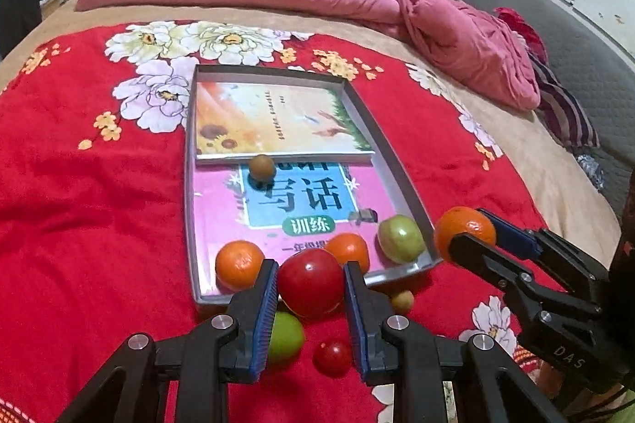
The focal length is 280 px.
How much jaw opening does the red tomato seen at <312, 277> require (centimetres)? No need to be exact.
3
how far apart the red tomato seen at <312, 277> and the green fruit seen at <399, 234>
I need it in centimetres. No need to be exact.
16
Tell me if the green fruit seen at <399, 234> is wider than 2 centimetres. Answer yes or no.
yes
